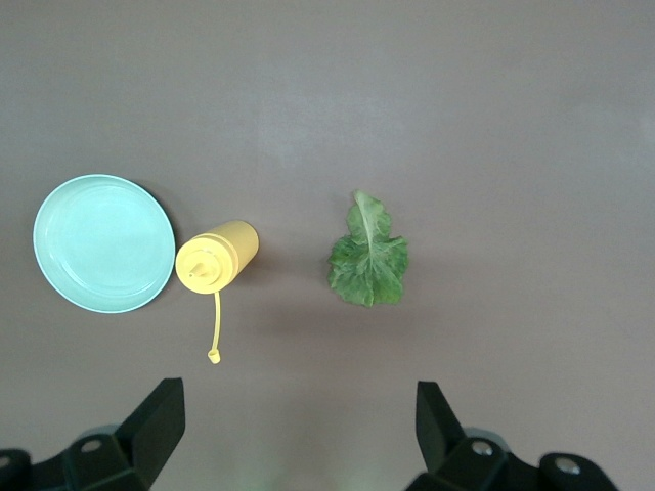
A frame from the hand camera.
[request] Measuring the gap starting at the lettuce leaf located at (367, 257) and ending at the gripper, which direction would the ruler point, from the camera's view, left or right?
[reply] left
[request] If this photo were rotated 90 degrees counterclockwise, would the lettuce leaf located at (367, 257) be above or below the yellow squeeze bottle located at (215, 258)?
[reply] above
